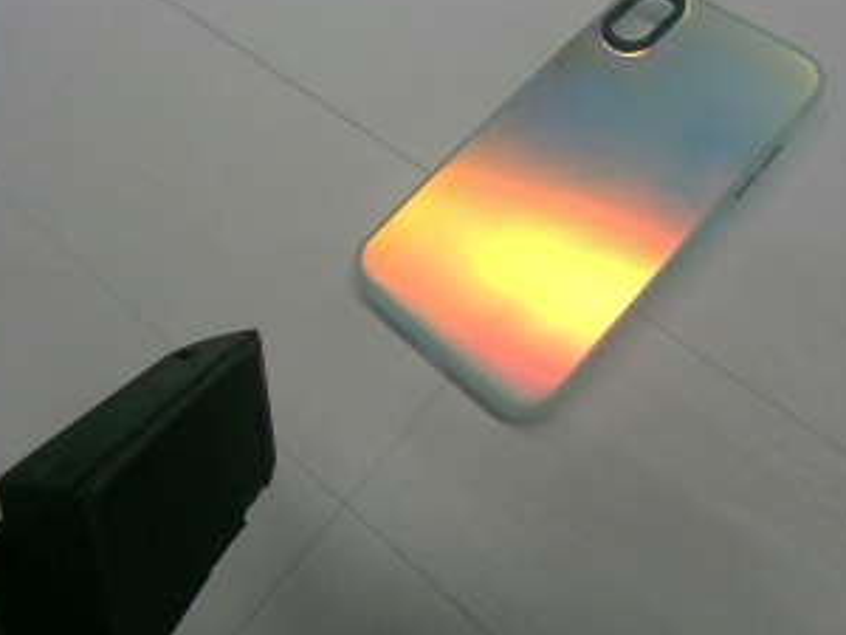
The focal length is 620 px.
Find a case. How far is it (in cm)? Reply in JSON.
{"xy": [579, 252], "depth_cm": 18.5}
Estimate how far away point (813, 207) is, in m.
0.185
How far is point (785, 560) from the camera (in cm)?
15.4
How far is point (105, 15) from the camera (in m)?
0.233
